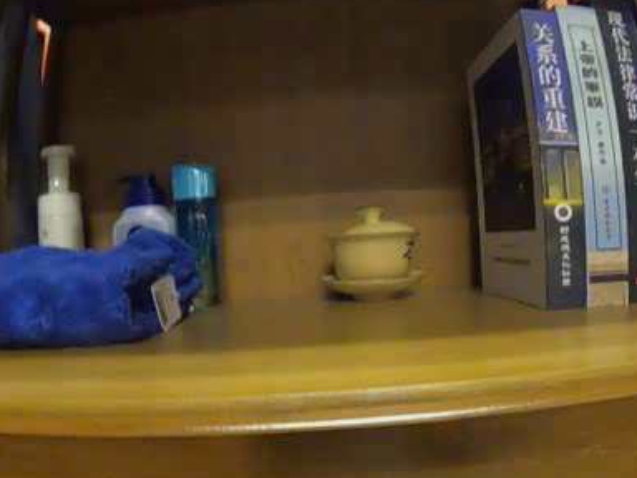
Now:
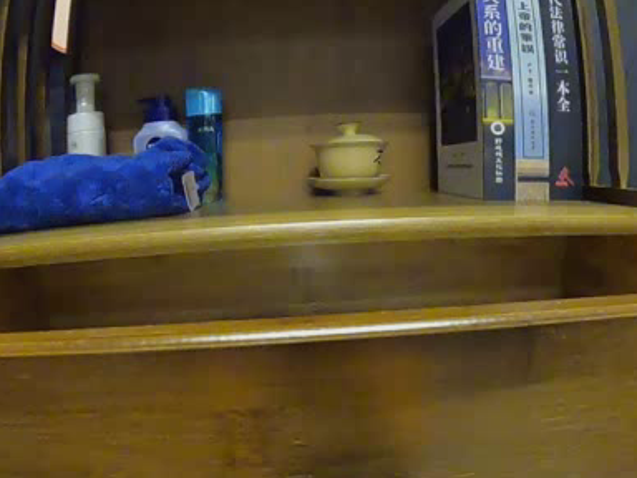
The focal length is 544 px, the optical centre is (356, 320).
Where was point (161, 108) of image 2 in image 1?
[145, 189]
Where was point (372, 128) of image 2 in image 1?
[399, 212]
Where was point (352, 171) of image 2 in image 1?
[375, 271]
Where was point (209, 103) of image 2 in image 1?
[200, 184]
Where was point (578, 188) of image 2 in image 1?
out of view
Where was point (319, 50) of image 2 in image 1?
[334, 114]
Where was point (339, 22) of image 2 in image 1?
[356, 79]
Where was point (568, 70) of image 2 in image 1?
out of view
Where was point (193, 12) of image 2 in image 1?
[184, 70]
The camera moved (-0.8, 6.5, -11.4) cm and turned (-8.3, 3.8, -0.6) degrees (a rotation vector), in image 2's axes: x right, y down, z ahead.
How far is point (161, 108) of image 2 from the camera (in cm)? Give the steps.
Same point in image 1: (145, 189)
Lens distortion: too large to triangulate
Depth ≈ 55.3 cm
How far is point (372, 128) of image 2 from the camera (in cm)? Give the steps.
Same point in image 1: (399, 212)
Lens distortion: too large to triangulate
Depth ≈ 64.6 cm
